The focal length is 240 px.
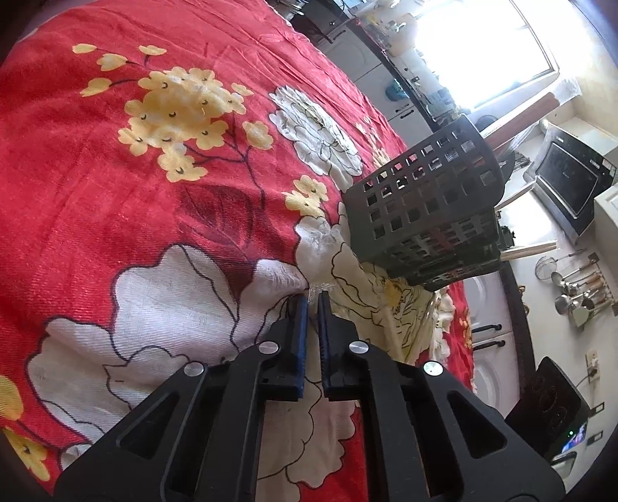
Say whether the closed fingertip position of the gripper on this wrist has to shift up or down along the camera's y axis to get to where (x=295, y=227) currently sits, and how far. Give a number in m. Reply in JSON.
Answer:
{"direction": "up", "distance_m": 0.045}

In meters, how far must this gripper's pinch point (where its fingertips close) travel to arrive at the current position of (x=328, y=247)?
0.037

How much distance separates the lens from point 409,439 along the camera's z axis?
0.038 meters

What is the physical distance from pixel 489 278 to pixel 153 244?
0.908 meters

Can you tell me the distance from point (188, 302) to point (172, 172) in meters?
0.058

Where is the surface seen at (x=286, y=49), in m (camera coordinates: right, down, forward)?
(-0.030, -0.268, 0.242)

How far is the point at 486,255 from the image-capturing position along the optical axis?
17.8cm

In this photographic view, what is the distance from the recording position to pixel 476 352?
51.6 cm

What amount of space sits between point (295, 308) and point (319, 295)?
0.056 ft

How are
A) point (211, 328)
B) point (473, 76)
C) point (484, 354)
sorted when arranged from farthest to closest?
point (473, 76), point (484, 354), point (211, 328)

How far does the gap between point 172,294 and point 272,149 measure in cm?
10.8

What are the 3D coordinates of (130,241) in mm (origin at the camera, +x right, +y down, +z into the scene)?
(-60, -1, 63)

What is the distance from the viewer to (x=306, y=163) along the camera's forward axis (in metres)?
0.162

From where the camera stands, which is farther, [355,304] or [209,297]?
[355,304]

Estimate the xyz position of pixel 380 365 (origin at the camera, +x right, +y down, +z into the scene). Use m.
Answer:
(0.023, 0.037, 0.065)

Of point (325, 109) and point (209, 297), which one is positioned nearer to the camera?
point (209, 297)

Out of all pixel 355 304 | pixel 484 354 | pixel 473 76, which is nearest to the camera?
pixel 355 304

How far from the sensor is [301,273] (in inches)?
4.59

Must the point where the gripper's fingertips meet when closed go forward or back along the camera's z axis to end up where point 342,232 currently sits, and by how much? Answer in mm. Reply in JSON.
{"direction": "forward", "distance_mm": 31}

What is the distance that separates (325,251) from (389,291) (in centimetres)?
6.8

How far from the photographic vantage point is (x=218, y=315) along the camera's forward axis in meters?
0.078

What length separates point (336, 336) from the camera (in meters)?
0.086

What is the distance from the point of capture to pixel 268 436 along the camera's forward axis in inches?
2.82

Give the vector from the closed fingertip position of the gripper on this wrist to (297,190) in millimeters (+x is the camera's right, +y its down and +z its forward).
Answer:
(-7, -69, 14)

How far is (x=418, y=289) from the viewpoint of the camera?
8.62 inches

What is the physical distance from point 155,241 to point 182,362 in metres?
0.042

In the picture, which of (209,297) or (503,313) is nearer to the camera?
(209,297)
